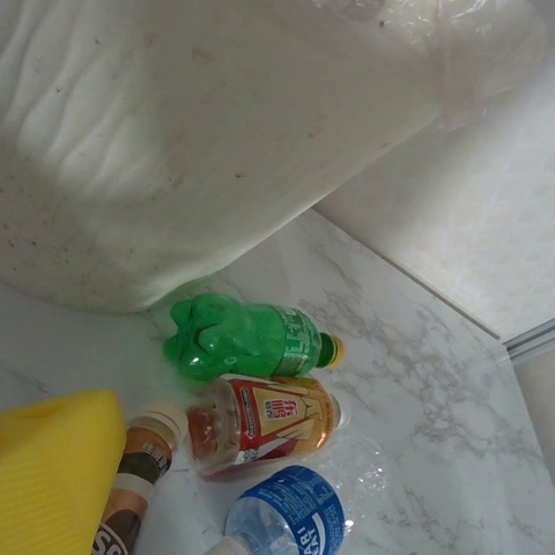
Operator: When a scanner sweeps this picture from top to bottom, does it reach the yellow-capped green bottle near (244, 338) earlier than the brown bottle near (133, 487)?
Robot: yes
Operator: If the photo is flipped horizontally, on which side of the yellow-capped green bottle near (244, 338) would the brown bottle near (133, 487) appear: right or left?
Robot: right
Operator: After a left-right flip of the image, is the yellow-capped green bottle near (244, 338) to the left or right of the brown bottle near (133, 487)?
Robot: left
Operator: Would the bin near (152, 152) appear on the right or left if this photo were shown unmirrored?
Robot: left
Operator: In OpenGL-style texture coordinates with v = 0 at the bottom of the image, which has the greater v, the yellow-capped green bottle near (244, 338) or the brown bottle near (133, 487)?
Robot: the yellow-capped green bottle
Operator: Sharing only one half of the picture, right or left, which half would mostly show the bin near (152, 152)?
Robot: left
